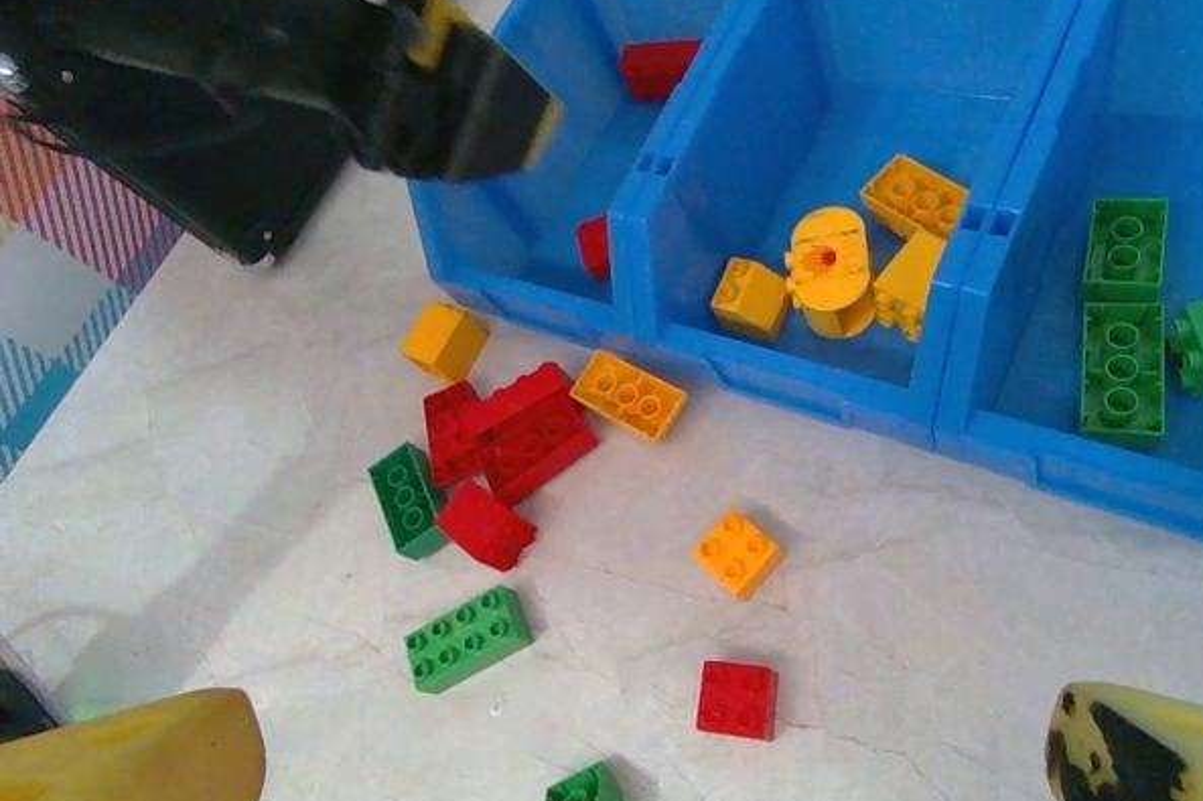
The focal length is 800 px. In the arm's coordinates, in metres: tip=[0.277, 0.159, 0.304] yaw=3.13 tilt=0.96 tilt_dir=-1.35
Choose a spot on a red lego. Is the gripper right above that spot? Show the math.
Red lego: pixel (737, 690)
Spot straight below the gripper: (865, 796)
Error right in the picture ~ -0.051 m
Error up in the picture ~ 0.044 m
Picture right, in the arm's axes = (cos(yaw), sin(yaw)) = (cos(3.13), sin(3.13)) = (-1.000, 0.012)
Picture up, in the arm's axes = (-sin(yaw), cos(yaw)) = (-0.012, -1.000)
Move = error right * picture right + error up * picture up = -0.051 * (-1.000, 0.012) + 0.044 * (-0.012, -1.000) = (0.050, -0.045) m
New position = tip + move = (0.277, 0.159) + (0.050, -0.045) = (0.327, 0.114) m
Distance to move = sqrt(0.050**2 + (-0.045)**2) = 0.067 m
Lined up (within 0.02 m)? 0.067 >= 0.02, so no
